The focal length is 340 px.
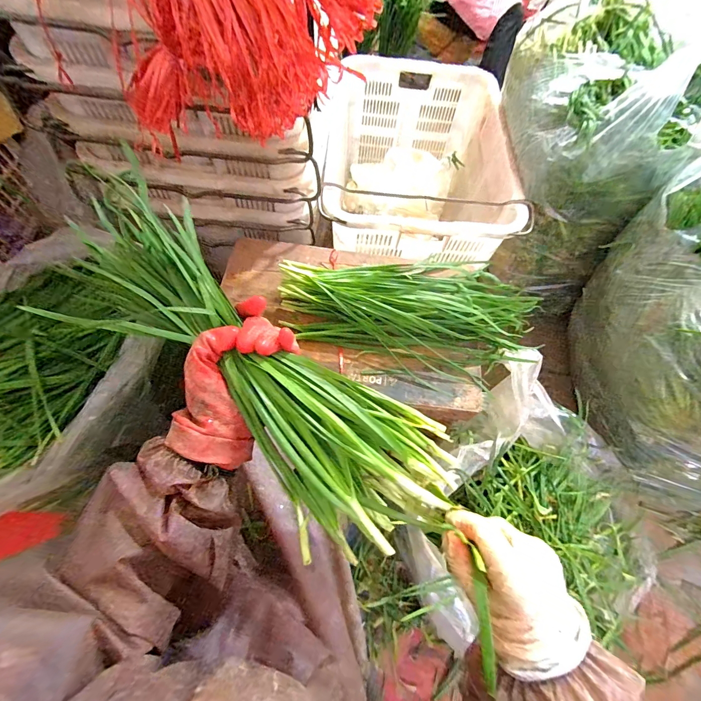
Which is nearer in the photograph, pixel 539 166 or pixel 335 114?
pixel 539 166

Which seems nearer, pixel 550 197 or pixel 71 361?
pixel 71 361

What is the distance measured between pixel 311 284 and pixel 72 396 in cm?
47.8

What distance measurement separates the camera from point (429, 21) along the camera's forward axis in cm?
149.5

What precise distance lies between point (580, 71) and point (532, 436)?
80.8cm

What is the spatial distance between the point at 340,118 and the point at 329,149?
0.308ft

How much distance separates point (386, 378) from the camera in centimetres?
58.8

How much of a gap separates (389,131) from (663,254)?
3.132 feet

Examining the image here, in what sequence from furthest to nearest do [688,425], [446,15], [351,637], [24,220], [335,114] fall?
[446,15], [335,114], [24,220], [688,425], [351,637]

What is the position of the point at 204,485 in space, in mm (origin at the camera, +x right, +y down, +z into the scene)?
(-121, 112, 278)

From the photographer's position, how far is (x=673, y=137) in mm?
699

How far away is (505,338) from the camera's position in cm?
60.3

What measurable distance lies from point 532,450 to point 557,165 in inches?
23.89

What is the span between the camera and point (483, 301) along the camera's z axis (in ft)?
2.054

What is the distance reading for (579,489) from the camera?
2.163ft

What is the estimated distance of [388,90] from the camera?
1144 mm

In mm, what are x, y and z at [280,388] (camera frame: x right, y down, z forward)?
(-60, 33, 290)

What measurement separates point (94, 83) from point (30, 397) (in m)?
0.548

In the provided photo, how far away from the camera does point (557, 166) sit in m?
0.741

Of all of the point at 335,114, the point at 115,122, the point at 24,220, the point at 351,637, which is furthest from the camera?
the point at 335,114

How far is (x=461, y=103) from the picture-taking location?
1160mm

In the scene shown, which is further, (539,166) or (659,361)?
(539,166)

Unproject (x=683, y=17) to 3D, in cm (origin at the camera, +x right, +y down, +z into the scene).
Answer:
(121.7, -121.2, 128.5)
